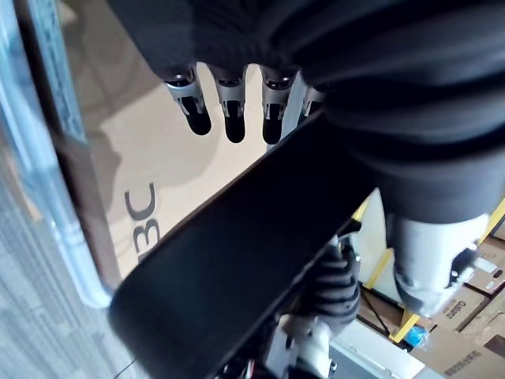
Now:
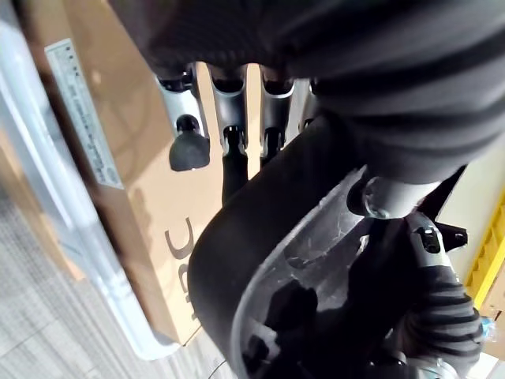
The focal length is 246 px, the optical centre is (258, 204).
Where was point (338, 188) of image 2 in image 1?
moved
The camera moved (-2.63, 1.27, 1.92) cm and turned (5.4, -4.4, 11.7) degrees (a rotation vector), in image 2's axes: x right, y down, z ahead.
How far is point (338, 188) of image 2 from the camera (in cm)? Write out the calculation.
Same point in image 1: it moved, so can't triangulate
Depth by eye ≈ 9.4 cm
